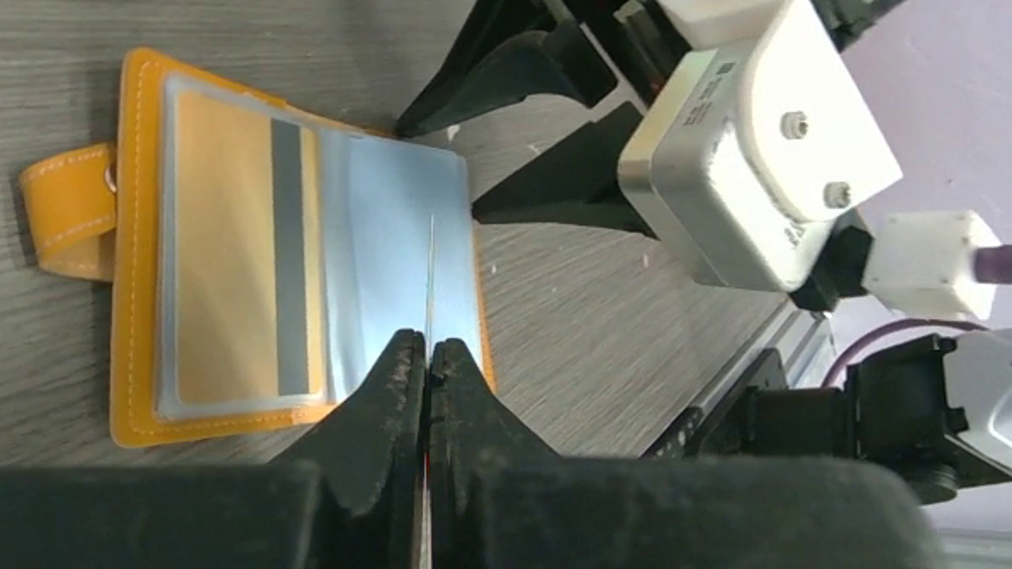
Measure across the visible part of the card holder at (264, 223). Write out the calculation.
Physical size ~ 10.1 cm
Edges: (229, 81), (278, 426)
Apparent size = sqrt((278 - 229)**2 + (426 - 81)**2) = 348 px
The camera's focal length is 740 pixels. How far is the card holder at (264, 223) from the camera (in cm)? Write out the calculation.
Depth = focal length * physical size / apparent size = 740 * 10.1 / 348 = 21.5 cm
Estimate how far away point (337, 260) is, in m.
0.24
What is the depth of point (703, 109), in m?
0.14
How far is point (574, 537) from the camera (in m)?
0.03
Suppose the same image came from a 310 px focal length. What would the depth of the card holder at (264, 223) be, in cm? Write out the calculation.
Depth = focal length * physical size / apparent size = 310 * 10.1 / 348 = 9.0 cm
